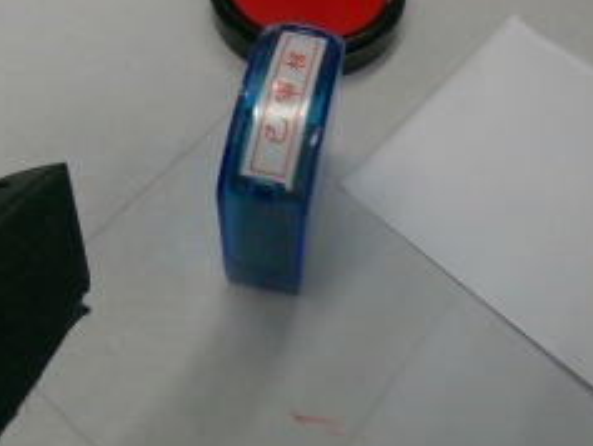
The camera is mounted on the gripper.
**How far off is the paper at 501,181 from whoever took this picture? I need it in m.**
approx. 0.175 meters

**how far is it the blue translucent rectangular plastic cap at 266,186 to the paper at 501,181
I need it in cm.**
approx. 9.7 centimeters

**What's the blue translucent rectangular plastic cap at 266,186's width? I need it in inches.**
approx. 0.7 inches

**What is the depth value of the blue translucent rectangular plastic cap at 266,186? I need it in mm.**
approx. 108 millimeters

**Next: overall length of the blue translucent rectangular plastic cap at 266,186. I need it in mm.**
approx. 68 millimeters

